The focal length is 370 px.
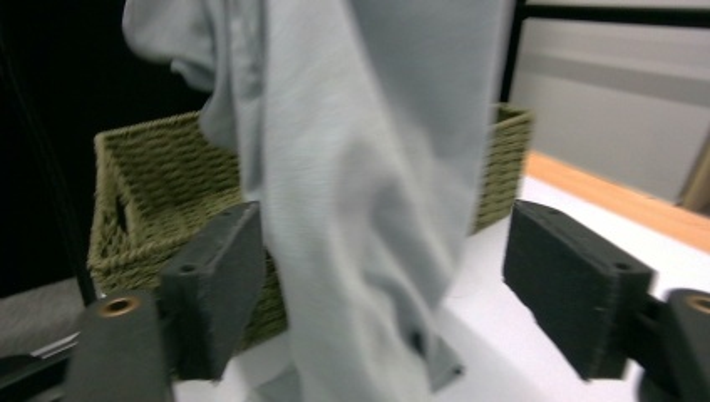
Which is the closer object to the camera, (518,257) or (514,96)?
(518,257)

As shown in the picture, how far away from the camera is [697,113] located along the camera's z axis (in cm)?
112.6

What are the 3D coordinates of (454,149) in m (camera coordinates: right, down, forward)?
(0.060, -0.030, 0.219)

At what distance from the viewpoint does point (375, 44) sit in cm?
19.1

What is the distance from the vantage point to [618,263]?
7.2 cm

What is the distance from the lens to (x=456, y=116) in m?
0.208

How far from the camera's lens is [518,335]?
281 millimetres

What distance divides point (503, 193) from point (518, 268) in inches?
11.74

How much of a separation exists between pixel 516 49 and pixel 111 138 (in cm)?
140.6

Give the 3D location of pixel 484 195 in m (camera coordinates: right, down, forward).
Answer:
(0.130, -0.006, 0.363)

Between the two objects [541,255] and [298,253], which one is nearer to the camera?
[541,255]

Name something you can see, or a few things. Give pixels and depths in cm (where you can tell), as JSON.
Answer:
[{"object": "basket", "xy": [159, 191], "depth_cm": 44.9}, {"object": "cloth", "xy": [369, 191]}]

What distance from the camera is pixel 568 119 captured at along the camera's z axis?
1.432 m

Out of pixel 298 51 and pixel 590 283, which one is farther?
pixel 298 51

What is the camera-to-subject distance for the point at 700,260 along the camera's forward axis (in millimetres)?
326

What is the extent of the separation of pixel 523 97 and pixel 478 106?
1542 millimetres

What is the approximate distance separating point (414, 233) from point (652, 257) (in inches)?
11.00

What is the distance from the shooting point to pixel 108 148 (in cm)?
39.8
